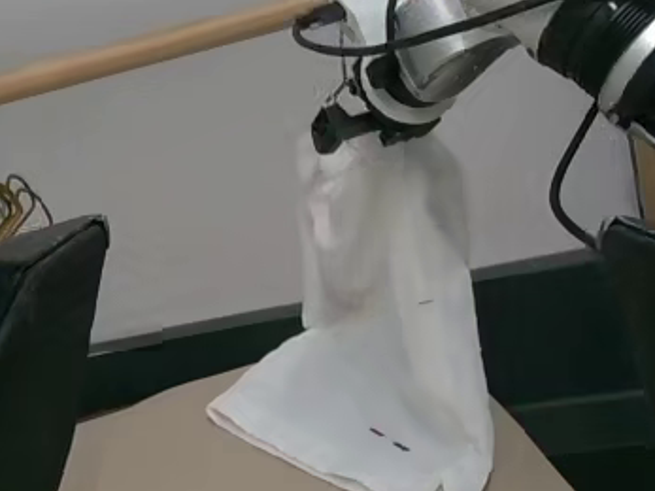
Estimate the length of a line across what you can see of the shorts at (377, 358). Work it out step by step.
Real size ≈ 24.6 cm
Edge pixels: (334, 485), (448, 150)
Apparent size = √((448 - 334)² + (485 - 150)²) = 354 px
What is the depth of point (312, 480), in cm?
50.4
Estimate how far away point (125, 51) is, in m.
0.668
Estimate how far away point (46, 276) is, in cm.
7.9
